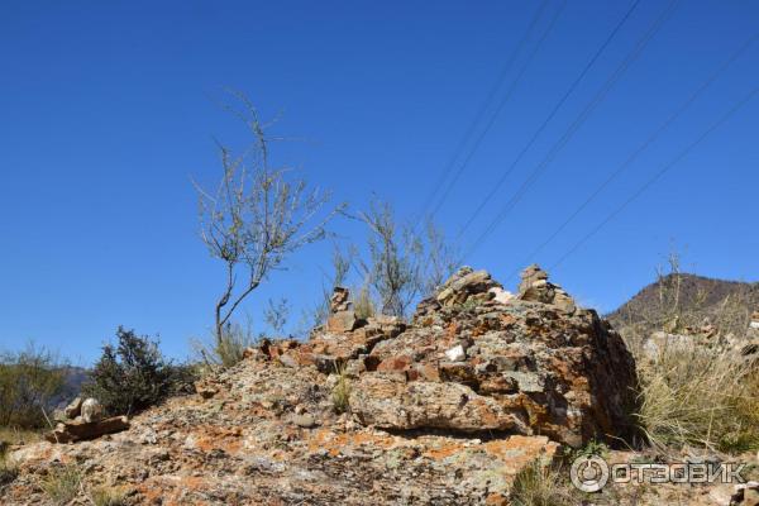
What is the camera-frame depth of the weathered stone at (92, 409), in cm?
884.4
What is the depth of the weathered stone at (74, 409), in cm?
908.6
